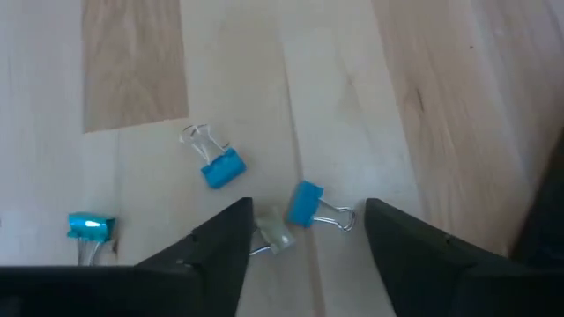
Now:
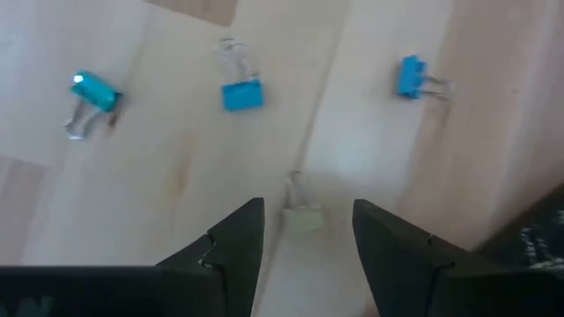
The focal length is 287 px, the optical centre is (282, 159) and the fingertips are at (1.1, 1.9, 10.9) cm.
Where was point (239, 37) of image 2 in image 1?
[198, 121]
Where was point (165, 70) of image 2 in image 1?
[145, 178]
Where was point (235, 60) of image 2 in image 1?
[204, 140]
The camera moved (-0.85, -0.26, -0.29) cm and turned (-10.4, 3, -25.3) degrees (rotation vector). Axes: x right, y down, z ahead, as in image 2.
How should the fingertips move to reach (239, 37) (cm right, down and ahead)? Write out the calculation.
Same point in image 1: (198, 121)
Lens distortion: small
Without the rotation = (198, 121) rotated by (10.4, -3, 25.3) degrees = (215, 28)
Disparity in x = 215 - 239 = -24 px
Pixels from centre = 215 - 282 = -67 px
Depth = (focal length * move right - pixels from centre * move ahead) / disparity = (287 * (-0.85) - (-67) * (-0.29)) / (-24) = (-243.95 - 19.43) / (-24) = -263.38 / (-24) = 11.0 cm
Right of the camera = (x - centre x) * depth / focal length = (239 - 282) * 11.0 / 287 = -1.6 cm
Down from the camera = (y - centre y) * depth / focal length = (37 - 159) * 11.0 / 287 = -4.7 cm
From the fingertips = (right, down, depth) - fingertips = (-1.6, -4.7, 11.0) - (1.1, 1.9, 10.9) = (-2.7, -6.6, 0.1) cm
Would the fingertips close on that exact spot? no
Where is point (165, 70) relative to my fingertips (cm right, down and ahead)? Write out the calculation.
Same point in image 1: (145, 178)
Lens distortion: small
Without the rotation = (145, 178) rotated by (10.4, -3, 25.3) degrees = (140, 60)
Disparity in x = 140 - 165 = -25 px
Pixels from centre = 140 - 282 = -142 px
Depth = (focal length * move right - pixels from centre * move ahead) / disparity = (287 * (-0.85) - (-142) * (-0.29)) / (-25) = (-243.95 - 41.18) / (-25) = -285.13 / (-25) = 11.4 cm
Right of the camera = (x - centre x) * depth / focal length = (165 - 282) * 11.4 / 287 = -4.6 cm
Down from the camera = (y - centre y) * depth / focal length = (70 - 159) * 11.4 / 287 = -3.5 cm
From the fingertips = (right, down, depth) - fingertips = (-4.6, -3.5, 11.4) - (1.1, 1.9, 10.9) = (-5.7, -5.4, 0.5) cm
Would the fingertips close on that exact spot? no
